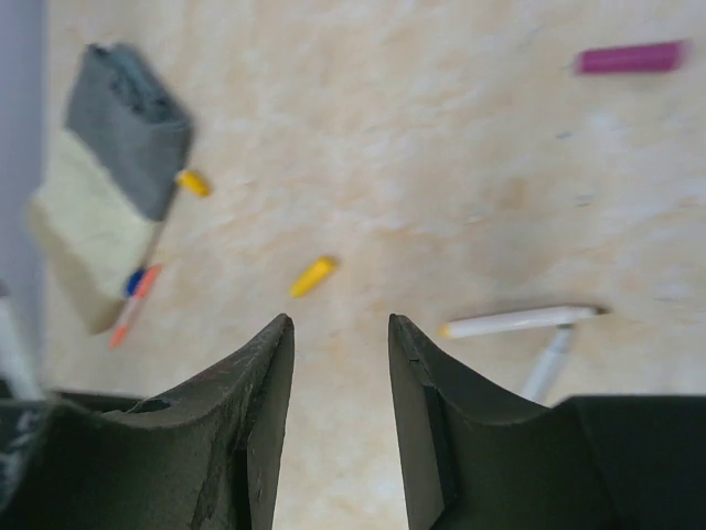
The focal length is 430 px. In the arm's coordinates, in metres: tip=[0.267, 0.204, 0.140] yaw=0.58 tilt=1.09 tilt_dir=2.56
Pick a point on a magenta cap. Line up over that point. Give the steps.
Magenta cap: pixel (665, 55)
Where the gripper would land: (473, 318)
Gap right in the image ≈ 0.095 m
Gap up in the image ≈ 0.117 m
Image right, in the arm's axes = (cos(yaw), sin(yaw)) = (cos(0.58), sin(0.58)) = (0.836, 0.548)
Image up, in the arm's axes = (-sin(yaw), cos(yaw)) = (-0.548, 0.836)
Move = gap right × image right + gap up × image up = 0.095 × (0.836, 0.548) + 0.117 × (-0.548, 0.836) = (0.015, 0.150) m
Goal = tip + move = (0.267, 0.204) + (0.015, 0.150) = (0.282, 0.354) m
Distance to move = √(0.015² + 0.150²) = 0.151 m
Lined up to begin with (within 0.02 m)? 0.151 ≥ 0.02, so no
